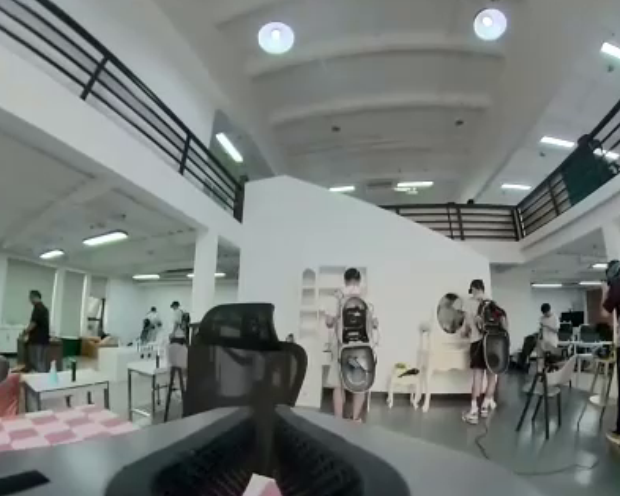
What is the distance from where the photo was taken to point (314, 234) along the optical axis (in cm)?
395.9

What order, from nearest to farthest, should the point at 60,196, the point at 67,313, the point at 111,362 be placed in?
the point at 60,196 < the point at 111,362 < the point at 67,313

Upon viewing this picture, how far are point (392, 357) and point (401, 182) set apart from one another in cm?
660.6

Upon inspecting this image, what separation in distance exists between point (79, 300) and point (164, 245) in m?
3.695

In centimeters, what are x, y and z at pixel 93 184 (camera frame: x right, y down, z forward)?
(-255.0, -89.8, 219.6)

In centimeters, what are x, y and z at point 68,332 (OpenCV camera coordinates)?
(-650.7, 208.5, 421.2)

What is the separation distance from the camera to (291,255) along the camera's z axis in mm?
3915

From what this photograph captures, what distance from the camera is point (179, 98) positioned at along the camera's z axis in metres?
3.203

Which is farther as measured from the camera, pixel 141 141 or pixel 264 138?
pixel 264 138

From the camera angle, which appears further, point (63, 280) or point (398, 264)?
point (63, 280)

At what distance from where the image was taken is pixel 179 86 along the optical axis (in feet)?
10.458

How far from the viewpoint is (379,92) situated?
5.452m

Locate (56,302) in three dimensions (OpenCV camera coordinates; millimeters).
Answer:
(-6635, 1182, 4054)

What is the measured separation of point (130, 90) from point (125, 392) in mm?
4396

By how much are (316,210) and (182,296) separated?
4.408m

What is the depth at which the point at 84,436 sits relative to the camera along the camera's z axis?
332 millimetres

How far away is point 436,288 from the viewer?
350.0 cm

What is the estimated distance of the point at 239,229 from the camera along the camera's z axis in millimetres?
4225

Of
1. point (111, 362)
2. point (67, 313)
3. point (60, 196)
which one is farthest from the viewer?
point (67, 313)

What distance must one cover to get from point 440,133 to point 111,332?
431.74 inches

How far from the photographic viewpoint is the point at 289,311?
358.6 centimetres

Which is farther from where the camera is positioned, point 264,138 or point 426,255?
point 264,138

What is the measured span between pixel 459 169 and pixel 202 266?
8417 millimetres
